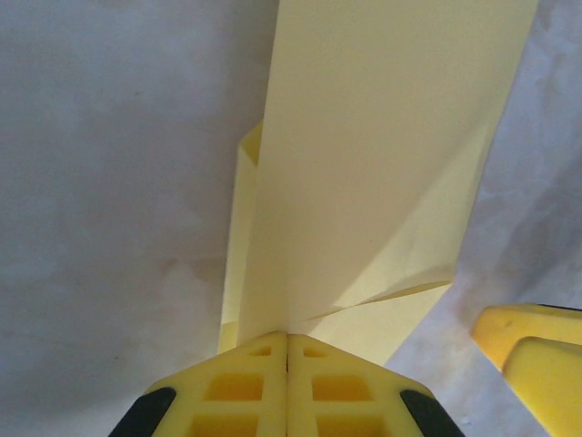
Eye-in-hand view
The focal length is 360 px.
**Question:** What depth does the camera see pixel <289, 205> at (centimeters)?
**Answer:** 8.4 centimeters

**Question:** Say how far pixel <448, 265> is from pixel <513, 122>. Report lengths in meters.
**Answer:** 0.059 meters

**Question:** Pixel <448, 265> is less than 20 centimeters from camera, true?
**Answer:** yes

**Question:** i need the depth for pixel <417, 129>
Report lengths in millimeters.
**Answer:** 104 millimeters

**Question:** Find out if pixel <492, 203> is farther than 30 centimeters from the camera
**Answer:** no

